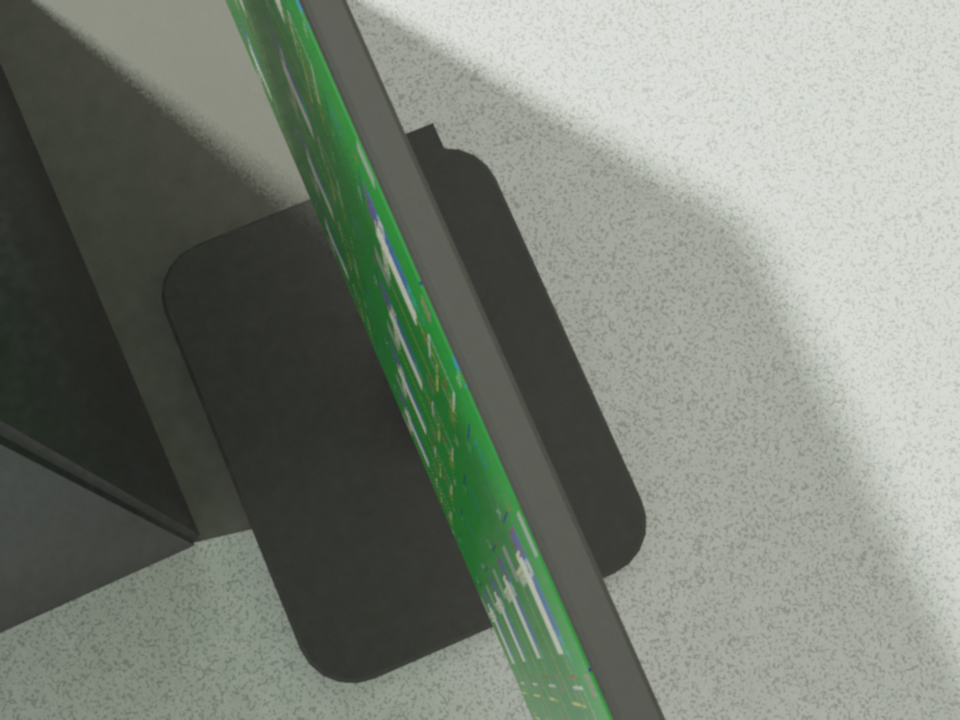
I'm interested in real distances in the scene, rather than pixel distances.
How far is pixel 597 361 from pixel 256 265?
16.8 cm

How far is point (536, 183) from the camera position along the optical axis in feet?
2.436

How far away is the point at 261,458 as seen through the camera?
70.2cm

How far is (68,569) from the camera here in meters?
0.616

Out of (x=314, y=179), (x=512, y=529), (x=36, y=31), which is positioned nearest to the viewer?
(x=512, y=529)

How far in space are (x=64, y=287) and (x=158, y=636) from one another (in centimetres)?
17.4

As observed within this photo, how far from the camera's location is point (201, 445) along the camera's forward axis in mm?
713

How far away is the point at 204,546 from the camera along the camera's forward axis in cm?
70.4

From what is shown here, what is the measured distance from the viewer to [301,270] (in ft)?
2.364

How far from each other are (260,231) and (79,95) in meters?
0.117

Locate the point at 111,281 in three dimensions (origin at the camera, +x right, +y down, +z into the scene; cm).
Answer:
(-17.6, -3.7, 72.8)

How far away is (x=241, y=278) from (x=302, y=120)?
0.886 feet

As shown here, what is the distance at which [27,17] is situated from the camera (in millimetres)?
754

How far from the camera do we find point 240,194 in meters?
0.738

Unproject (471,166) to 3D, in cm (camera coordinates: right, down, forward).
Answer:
(-0.4, -9.3, 73.3)

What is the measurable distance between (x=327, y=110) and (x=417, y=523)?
37.7 cm

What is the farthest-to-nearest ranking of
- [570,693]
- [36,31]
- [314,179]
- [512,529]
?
[36,31], [314,179], [570,693], [512,529]

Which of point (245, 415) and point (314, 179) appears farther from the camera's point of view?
point (245, 415)

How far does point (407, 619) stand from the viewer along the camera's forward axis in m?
0.689

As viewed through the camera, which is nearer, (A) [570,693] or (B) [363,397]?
(A) [570,693]

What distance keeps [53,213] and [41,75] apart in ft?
0.310

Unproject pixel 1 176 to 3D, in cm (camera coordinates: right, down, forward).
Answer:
(-18.3, -7.0, 58.2)

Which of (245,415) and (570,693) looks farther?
(245,415)
